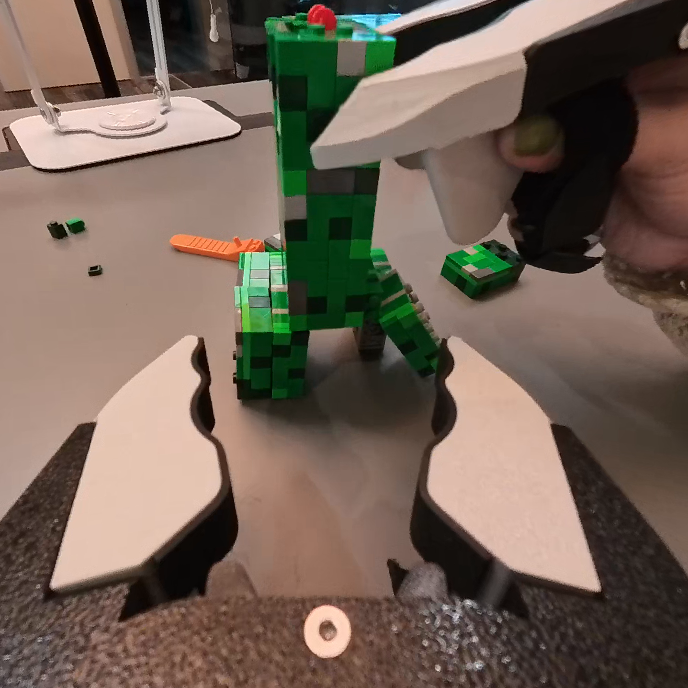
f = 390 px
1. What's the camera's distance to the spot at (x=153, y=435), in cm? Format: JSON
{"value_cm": 8.1}
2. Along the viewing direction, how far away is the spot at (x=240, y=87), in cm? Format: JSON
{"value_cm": 60.0}
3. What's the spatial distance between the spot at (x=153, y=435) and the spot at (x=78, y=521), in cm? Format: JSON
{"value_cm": 2.2}
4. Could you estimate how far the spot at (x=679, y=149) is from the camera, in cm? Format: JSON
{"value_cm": 13.3}
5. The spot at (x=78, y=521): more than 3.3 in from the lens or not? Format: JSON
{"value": false}
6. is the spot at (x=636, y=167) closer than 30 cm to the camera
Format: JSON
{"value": true}
